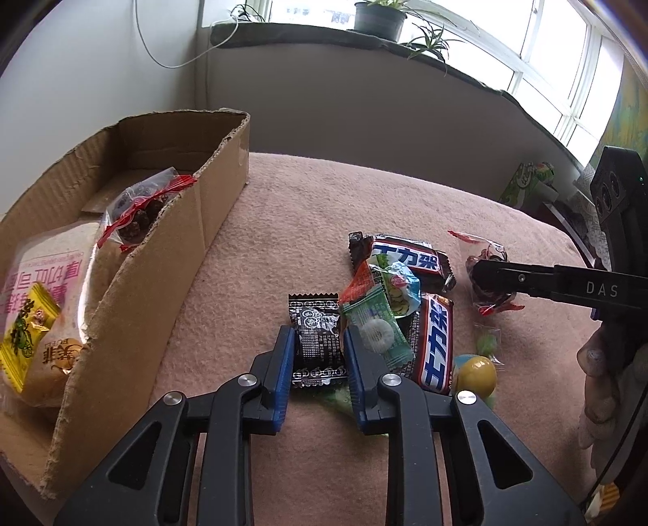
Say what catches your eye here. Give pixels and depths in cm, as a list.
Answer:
- yellow ball-shaped sweet (478, 372): 11.1 cm
- small black packet (315, 338): 12.0 cm
- pink blanket (284, 227): 17.9 cm
- green sweet wrapper (379, 336): 12.3 cm
- cardboard box (195, 227): 11.8 cm

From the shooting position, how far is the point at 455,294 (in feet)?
0.55

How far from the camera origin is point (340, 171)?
0.24 meters

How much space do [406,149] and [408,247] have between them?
2.078 ft

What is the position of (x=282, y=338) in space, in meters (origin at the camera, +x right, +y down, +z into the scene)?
(-0.016, 0.030, 0.107)

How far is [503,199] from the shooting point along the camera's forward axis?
77.1cm

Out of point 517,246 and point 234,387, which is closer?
point 234,387

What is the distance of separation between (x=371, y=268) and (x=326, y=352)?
57mm

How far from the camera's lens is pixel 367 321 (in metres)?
0.13

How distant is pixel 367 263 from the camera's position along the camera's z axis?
149 mm

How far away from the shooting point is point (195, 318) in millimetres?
124

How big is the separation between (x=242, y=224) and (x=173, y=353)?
0.339ft

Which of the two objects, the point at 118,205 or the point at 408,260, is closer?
the point at 118,205

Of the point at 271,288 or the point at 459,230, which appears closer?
the point at 271,288

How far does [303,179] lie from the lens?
0.733 feet

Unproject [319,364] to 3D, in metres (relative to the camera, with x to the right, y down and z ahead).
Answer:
(0.000, 0.046, 0.115)

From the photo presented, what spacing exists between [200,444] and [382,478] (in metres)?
0.09

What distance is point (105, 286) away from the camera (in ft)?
0.37
